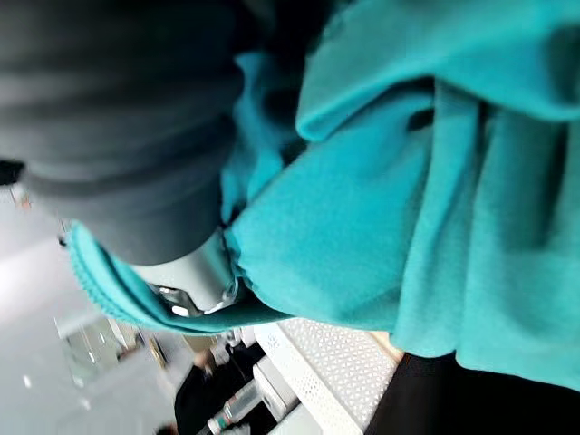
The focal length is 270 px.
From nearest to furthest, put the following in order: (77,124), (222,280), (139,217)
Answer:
(77,124) → (139,217) → (222,280)

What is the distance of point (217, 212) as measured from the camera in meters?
0.099

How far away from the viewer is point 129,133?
0.212 feet

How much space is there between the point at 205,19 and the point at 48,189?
6.0 centimetres

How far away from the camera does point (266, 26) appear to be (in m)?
0.076

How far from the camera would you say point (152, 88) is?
0.061 meters

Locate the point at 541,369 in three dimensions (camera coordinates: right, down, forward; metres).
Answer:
(0.075, 0.041, 0.078)

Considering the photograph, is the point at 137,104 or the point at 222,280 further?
the point at 222,280

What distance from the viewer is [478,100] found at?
6.6 centimetres

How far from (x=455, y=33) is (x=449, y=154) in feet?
0.092

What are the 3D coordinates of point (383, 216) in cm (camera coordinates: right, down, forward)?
(3.0, -0.4, 8.2)

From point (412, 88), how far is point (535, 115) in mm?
28

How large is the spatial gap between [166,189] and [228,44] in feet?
0.133

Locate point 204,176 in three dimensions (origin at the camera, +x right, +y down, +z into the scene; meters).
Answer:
(-0.024, -0.016, 0.083)

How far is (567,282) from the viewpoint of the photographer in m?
0.067

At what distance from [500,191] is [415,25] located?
0.045 m

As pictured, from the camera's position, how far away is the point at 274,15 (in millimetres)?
77

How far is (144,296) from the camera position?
120 millimetres

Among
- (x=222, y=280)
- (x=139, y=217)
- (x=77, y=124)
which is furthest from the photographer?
(x=222, y=280)

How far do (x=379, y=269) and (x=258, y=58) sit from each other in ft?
0.240

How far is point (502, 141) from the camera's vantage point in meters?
0.066

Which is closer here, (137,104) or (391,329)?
(137,104)
